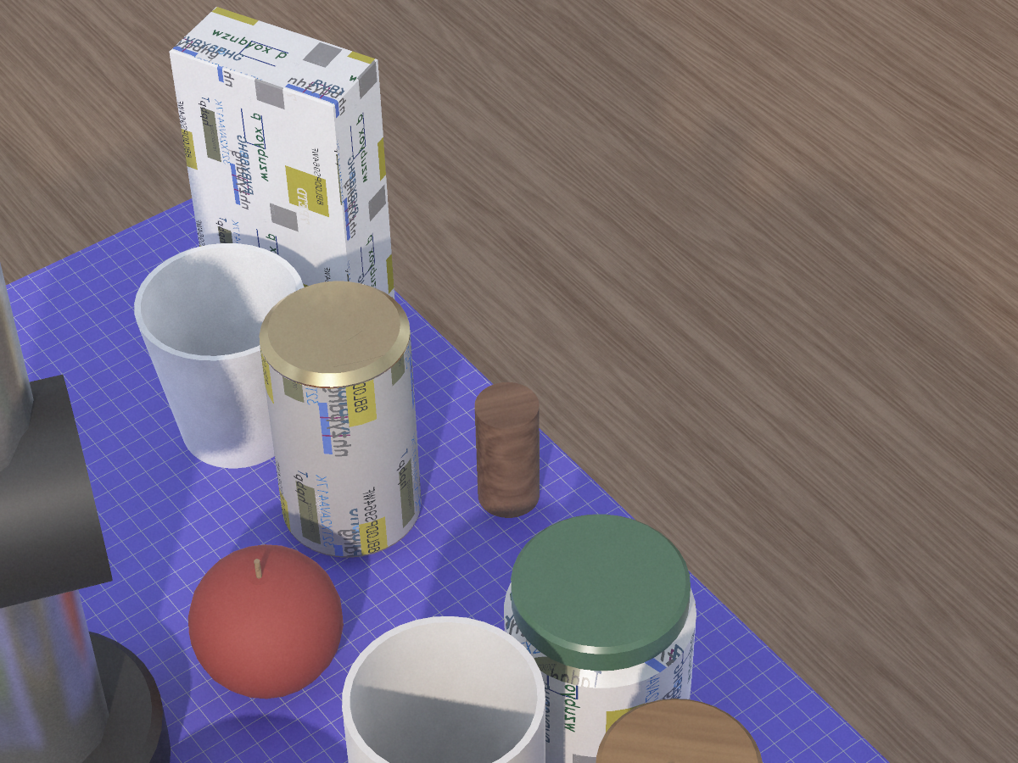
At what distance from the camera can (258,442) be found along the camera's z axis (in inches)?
41.43

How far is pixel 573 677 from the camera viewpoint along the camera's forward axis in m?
0.873

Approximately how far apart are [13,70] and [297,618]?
155.3cm

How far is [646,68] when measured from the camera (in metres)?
2.342

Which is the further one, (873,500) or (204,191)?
(873,500)

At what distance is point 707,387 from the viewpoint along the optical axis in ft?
6.592

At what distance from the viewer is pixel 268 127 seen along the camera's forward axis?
101.1 centimetres

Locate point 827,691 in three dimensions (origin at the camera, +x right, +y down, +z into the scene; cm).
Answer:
(25.7, 25.0, 176.9)

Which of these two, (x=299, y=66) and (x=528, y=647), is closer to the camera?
(x=528, y=647)

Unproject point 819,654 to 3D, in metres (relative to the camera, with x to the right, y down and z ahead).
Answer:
(0.254, 0.223, 1.796)

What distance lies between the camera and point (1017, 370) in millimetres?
2019

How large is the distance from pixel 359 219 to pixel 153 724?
0.266 m

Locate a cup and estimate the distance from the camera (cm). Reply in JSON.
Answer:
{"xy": [215, 321], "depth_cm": 107.3}

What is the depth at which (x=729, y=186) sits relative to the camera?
7.237ft

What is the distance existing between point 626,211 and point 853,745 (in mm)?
1277

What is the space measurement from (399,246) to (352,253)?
110.3 centimetres

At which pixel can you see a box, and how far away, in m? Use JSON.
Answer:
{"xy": [285, 147], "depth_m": 1.015}

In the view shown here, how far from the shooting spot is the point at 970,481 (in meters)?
1.925

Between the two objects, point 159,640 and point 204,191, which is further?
point 204,191
